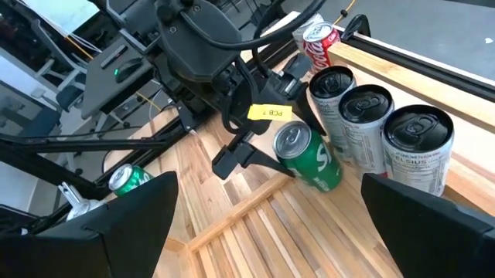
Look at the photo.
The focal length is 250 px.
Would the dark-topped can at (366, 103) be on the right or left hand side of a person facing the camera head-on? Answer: Left.
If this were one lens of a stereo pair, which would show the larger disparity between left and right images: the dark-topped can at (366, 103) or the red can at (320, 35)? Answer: The dark-topped can.
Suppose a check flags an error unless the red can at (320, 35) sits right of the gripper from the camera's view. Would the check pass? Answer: Yes.
